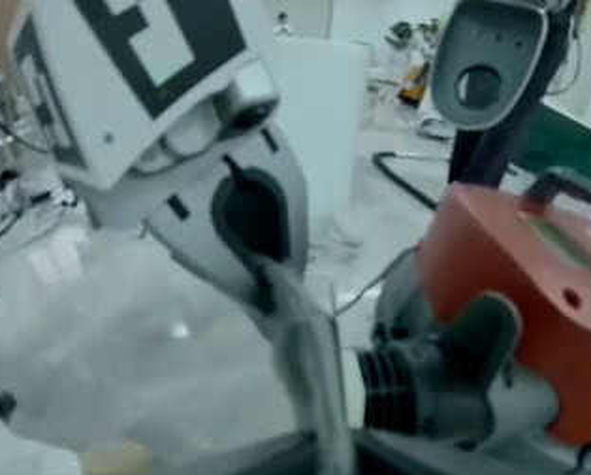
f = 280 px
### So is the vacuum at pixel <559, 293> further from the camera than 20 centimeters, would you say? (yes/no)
no

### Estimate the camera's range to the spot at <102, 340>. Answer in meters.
about 0.580 meters

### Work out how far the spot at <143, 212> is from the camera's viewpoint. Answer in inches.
about 4.6 inches

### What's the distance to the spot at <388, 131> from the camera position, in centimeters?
about 246.8 centimeters

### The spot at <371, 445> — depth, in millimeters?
about 78 millimeters

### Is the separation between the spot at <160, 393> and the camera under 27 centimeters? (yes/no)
no

